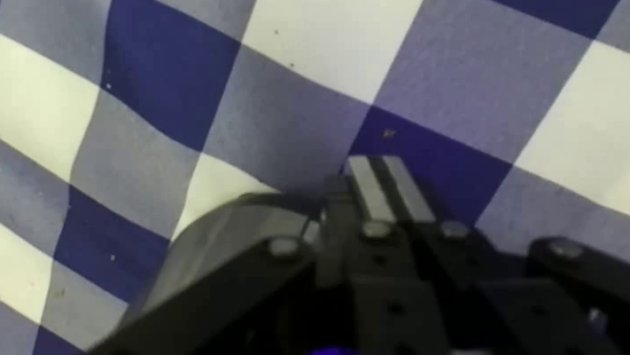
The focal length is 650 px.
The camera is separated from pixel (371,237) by 13.0 cm.
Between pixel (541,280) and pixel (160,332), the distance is 6.2 cm.
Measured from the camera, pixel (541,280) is 11.3 cm away.
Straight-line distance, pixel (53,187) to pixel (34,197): 1.2 cm.
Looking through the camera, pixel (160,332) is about 9.6 cm away.
